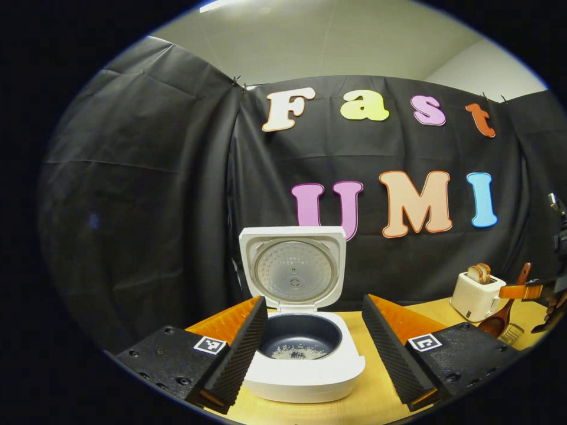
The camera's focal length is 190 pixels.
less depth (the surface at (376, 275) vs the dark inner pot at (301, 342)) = dark inner pot at (301, 342)
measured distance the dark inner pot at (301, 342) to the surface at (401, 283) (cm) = 53
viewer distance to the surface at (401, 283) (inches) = 25
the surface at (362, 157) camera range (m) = 0.69
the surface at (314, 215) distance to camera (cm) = 77
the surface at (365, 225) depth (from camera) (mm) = 690
